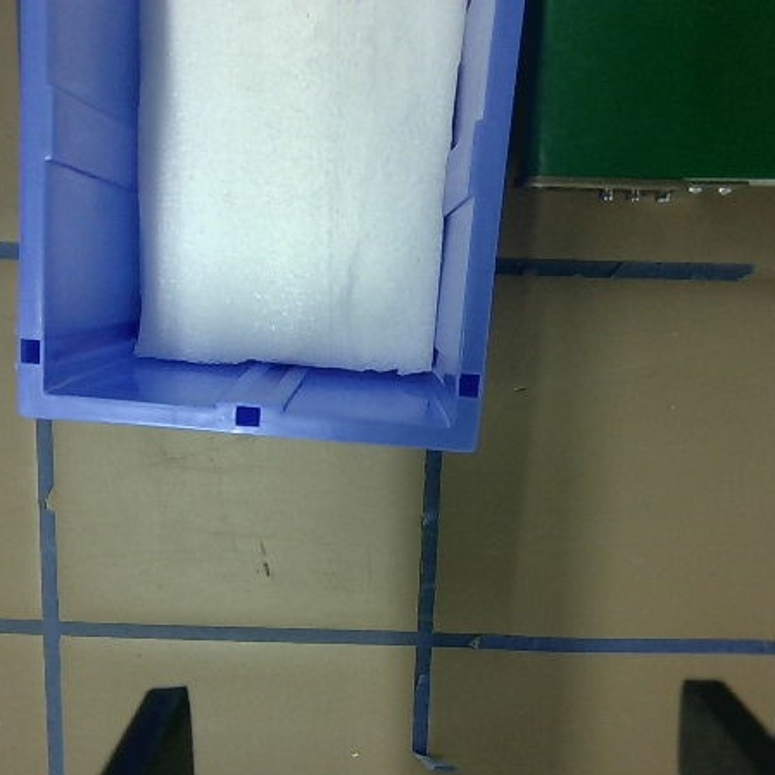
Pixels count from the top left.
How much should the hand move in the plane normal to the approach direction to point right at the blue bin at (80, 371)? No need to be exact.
left by 15 centimetres, up by 5 centimetres
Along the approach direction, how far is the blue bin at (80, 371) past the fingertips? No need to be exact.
23 centimetres
